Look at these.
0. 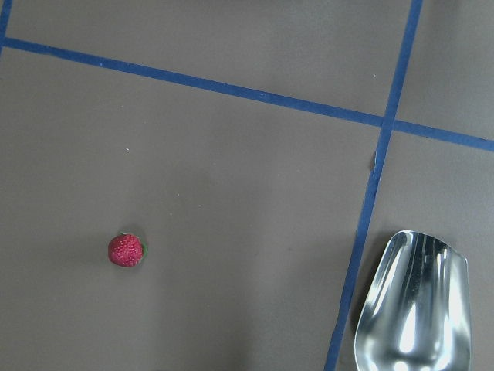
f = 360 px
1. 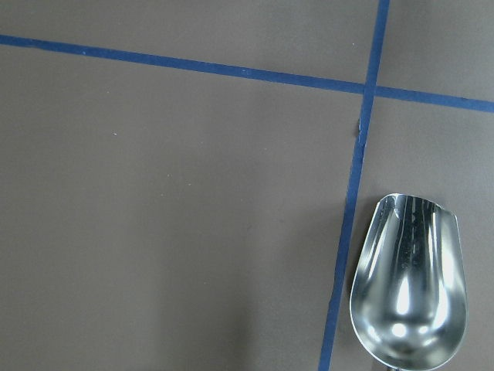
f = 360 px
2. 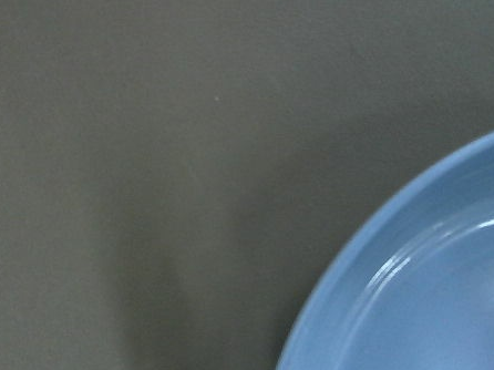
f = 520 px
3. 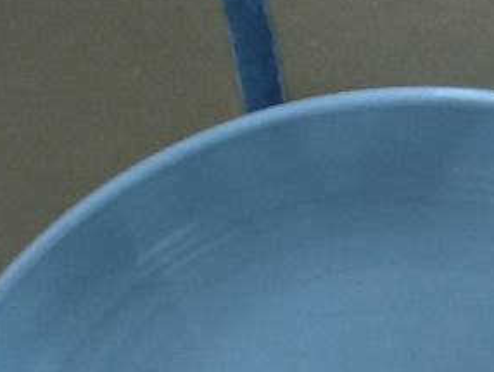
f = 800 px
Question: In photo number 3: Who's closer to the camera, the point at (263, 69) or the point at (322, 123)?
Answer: the point at (322, 123)

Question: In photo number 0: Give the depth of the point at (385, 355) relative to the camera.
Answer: 32.0cm

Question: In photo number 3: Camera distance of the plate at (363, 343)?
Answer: 15.8cm

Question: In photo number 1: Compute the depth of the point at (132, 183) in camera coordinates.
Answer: 35.6cm

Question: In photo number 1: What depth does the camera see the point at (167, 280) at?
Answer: 35.3cm

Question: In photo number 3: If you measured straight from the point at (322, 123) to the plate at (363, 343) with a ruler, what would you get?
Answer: 4.5cm

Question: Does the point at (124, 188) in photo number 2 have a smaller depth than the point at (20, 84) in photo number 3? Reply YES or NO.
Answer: YES

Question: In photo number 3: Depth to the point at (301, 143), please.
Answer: 15.0cm

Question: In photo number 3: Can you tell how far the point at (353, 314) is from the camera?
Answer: 15.9cm

